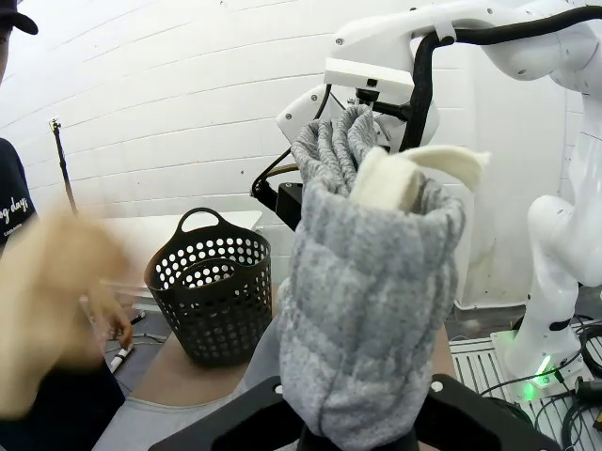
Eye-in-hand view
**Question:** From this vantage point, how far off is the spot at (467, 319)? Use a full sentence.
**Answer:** The camera sees the spot at (467, 319) at a depth of 168 cm.

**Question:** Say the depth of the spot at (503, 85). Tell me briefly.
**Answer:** The scene depth at the spot at (503, 85) is 131 cm.

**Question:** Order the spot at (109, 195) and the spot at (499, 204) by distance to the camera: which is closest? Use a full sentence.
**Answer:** Weighing the spot at (109, 195) against the spot at (499, 204) for camera distance, the nearer is the spot at (499, 204).

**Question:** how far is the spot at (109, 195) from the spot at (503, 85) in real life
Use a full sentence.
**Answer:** A straight line from the spot at (503, 85) to the spot at (109, 195) would be 231 cm long.

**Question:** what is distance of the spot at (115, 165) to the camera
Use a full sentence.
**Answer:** The picture puts the spot at (115, 165) at a depth of 182 cm.

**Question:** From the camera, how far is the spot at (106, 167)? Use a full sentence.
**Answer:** The camera's distance to the spot at (106, 167) comes out to 184 cm.

